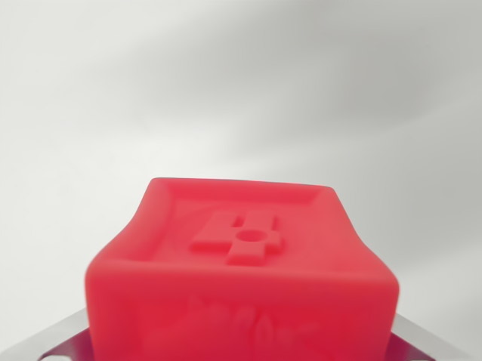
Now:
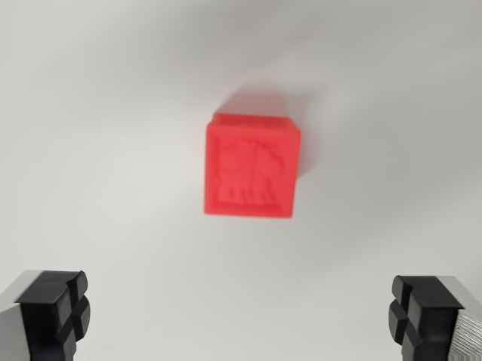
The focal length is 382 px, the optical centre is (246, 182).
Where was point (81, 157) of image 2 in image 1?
out of view
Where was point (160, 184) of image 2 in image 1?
out of view
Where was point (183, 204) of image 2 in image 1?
[16, 197]
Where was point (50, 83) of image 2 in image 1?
out of view
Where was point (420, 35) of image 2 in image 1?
[260, 51]
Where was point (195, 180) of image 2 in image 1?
[28, 173]
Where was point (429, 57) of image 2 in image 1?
[269, 75]
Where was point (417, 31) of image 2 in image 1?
[257, 46]
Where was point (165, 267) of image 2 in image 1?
out of view
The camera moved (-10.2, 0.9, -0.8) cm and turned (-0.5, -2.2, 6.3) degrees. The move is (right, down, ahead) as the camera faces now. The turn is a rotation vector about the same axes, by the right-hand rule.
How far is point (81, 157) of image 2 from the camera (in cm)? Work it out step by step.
In image 1: out of view, so can't triangulate
Depth ≈ 27.4 cm
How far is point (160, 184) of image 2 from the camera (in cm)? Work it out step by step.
In image 1: out of view, so can't triangulate
Depth ≈ 27.9 cm
